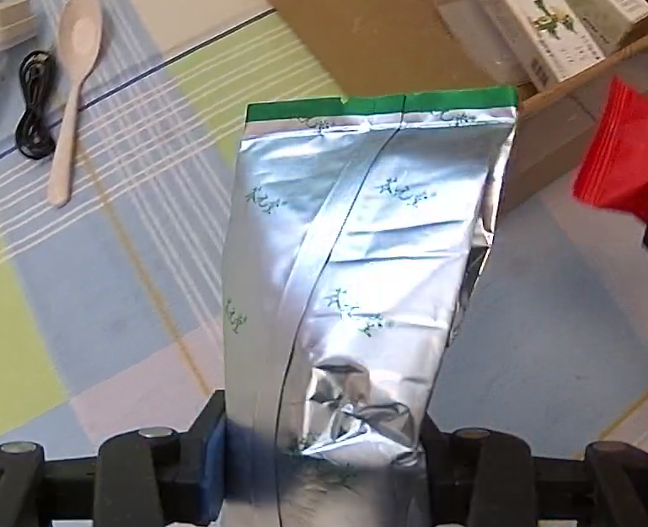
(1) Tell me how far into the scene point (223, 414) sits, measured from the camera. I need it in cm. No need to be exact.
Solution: 13 centimeters
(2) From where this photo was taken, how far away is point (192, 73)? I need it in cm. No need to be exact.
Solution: 40 centimeters
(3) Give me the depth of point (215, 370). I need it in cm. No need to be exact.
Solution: 33 centimeters
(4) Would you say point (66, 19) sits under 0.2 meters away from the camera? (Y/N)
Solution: N
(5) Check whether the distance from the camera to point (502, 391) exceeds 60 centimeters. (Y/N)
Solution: N
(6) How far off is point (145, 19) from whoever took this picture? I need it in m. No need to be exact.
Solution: 0.42 meters
